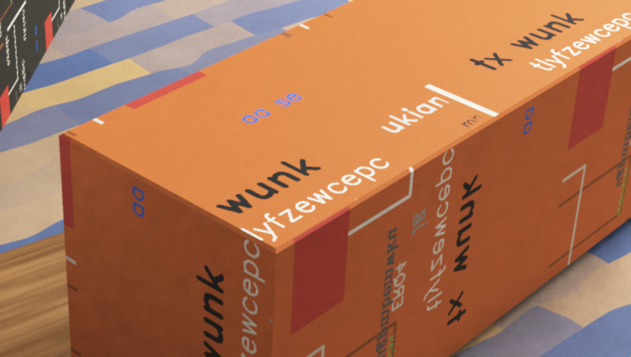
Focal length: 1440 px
Let me know whether the spot at pixel [477, 309] is farther from the camera than 90 centimetres. Reply YES or NO.
NO
What's the distance to the spot at pixel [85, 243] from the camera position?
36.6 centimetres
What's the range from the camera to the spot at pixel [452, 143]?
35.9 centimetres
how about the spot at pixel [149, 293], is it farther than 20 centimetres from the camera
Reply YES or NO.
YES
Is the spot at pixel [98, 268] less than 60 centimetres from the camera? Reply YES or NO.
YES
How far away from the viewer does the spot at pixel [346, 158] sit?
35.0 centimetres
What's the camera depth reading for the spot at pixel [243, 158]?
34.9 centimetres
Can you measure the spot at pixel [346, 158] to the spot at pixel [149, 293]?
5.9 centimetres
